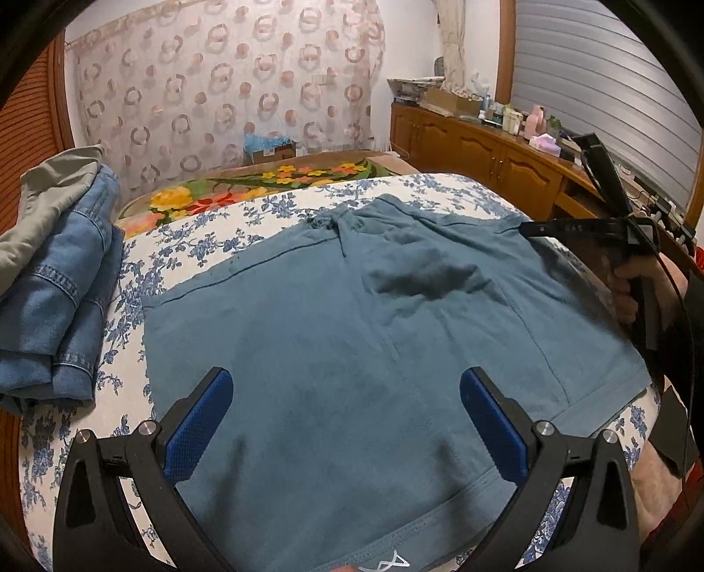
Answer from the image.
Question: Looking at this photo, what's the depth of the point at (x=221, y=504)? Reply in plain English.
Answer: It's roughly 0.102 metres from the lens.

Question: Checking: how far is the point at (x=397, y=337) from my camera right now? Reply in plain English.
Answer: 0.183 metres, roughly.

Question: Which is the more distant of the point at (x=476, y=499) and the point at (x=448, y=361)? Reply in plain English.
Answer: The point at (x=448, y=361) is the farther one.

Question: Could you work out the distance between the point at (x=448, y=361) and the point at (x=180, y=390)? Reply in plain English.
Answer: It comes to 0.180 metres.

